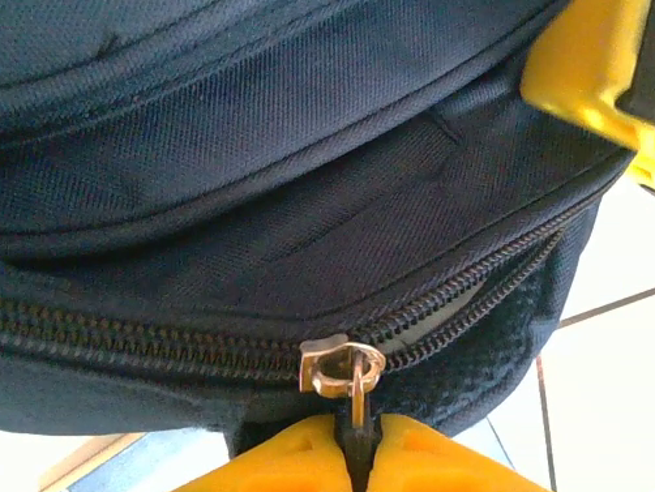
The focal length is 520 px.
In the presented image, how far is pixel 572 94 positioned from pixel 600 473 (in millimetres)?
190

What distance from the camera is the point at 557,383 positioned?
21.1 cm

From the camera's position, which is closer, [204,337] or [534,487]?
[534,487]

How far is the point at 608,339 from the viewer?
8.71 inches

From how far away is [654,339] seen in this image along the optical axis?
23.3 cm

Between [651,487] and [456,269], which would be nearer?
[456,269]

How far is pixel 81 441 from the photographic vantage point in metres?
0.145

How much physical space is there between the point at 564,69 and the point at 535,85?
1.2 centimetres

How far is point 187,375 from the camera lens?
0.091 m

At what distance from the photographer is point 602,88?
9.5 cm

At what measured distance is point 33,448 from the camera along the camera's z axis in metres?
0.140

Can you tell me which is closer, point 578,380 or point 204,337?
point 204,337

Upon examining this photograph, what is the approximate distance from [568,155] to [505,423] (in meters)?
0.123

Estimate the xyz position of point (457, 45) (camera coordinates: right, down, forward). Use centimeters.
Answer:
(3.1, -4.8, 12.2)

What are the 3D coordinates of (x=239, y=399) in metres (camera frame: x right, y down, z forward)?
(-0.016, 0.029, 0.096)

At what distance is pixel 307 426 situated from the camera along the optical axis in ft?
0.282

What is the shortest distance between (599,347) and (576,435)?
0.039 metres
